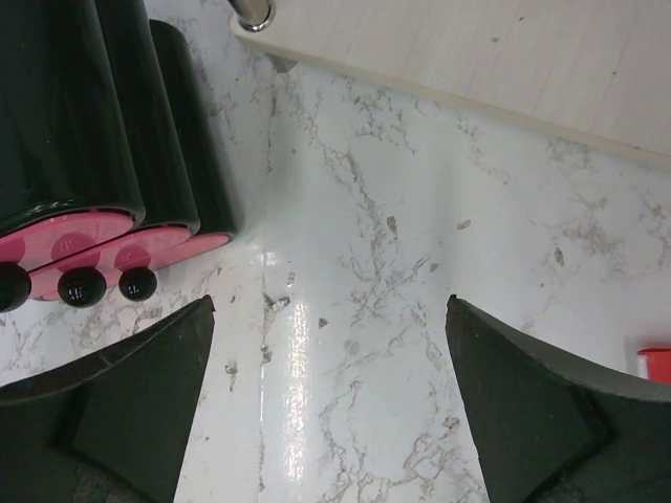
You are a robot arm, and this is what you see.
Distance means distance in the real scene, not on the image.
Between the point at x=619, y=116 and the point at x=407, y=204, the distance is 15.1 cm.
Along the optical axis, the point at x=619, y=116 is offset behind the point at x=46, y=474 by 18.2 cm.
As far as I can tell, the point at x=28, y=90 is 20.5 cm from the camera.
